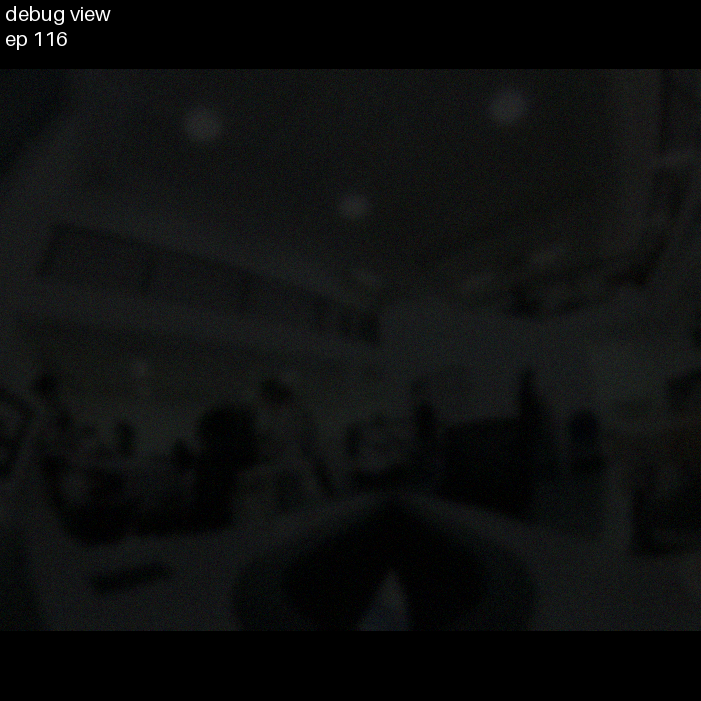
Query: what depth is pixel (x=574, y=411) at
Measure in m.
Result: 2.61m
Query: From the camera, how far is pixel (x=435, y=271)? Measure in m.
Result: 7.48m
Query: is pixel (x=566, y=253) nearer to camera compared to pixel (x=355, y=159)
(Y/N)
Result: N
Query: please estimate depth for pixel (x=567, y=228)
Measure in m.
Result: 5.14m
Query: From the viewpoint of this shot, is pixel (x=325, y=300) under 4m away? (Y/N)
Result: N
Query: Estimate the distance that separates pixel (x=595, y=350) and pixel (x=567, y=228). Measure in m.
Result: 3.83m
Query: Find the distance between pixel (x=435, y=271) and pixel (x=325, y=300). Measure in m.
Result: 4.28m
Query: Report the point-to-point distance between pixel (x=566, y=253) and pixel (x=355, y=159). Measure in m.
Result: 6.49m
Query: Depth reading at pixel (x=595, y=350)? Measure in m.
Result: 3.79m
